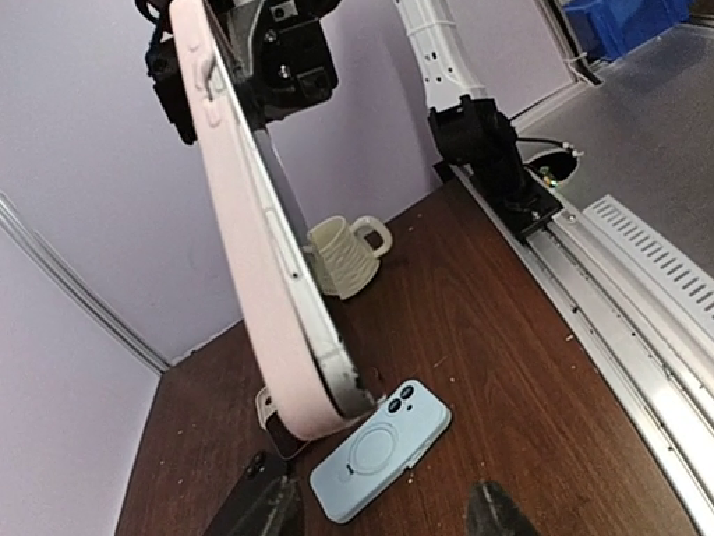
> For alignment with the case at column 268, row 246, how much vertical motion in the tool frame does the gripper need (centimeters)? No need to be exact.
Estimate: 5 centimetres up.
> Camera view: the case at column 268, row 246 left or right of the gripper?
Left for the case at column 268, row 246.
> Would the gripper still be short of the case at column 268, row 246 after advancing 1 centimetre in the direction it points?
Yep
